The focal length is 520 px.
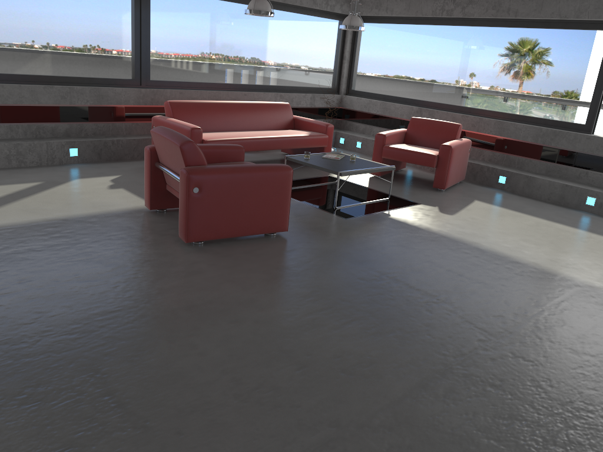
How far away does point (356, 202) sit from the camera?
21.0 ft

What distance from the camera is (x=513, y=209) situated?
6.77m

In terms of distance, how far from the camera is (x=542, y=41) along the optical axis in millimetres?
7695

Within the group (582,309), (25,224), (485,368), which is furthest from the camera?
(25,224)

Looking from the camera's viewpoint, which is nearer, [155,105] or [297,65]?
[155,105]

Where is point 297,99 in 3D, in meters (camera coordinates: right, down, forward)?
(-0.07, -2.34, 9.68)

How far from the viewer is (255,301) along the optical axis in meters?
3.61

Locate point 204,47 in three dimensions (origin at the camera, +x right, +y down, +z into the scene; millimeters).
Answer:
(-1530, -2823, 8249)

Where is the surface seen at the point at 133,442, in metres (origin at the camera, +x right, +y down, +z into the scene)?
(-0.72, 0.93, 2.24)

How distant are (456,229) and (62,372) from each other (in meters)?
4.27

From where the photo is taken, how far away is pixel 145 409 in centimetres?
245

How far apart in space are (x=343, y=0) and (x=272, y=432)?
355 inches

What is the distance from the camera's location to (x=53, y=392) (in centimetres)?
250

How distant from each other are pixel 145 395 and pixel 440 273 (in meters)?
2.72

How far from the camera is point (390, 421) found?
2.53 metres

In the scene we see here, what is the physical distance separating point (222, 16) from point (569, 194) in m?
5.84

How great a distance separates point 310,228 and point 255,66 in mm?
4746

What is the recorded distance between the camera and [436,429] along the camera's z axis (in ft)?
8.20

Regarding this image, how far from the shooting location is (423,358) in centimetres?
311

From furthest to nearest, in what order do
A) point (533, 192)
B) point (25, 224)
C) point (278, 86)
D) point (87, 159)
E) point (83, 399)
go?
point (278, 86) > point (533, 192) > point (87, 159) > point (25, 224) > point (83, 399)

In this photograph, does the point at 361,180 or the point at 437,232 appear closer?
the point at 437,232

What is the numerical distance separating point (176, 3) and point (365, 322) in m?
6.23

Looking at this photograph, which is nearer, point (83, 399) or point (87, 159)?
point (83, 399)
